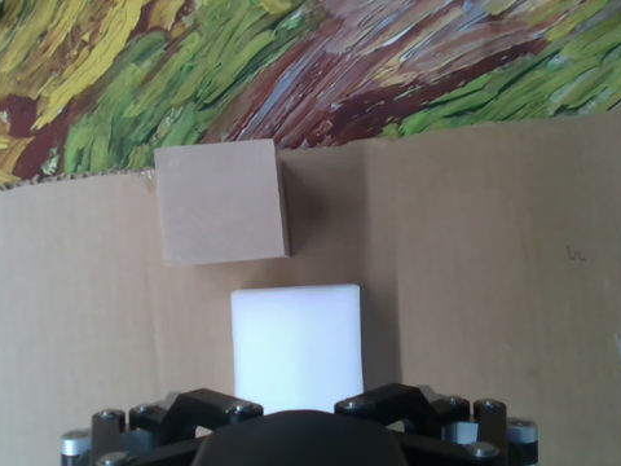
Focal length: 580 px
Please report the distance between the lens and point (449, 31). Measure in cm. 34.8
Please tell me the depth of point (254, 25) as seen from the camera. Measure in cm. 34.9
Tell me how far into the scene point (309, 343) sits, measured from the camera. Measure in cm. 31.3
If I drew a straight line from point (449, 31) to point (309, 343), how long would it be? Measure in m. 0.200
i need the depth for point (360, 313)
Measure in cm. 34.1
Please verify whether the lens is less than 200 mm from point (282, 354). no
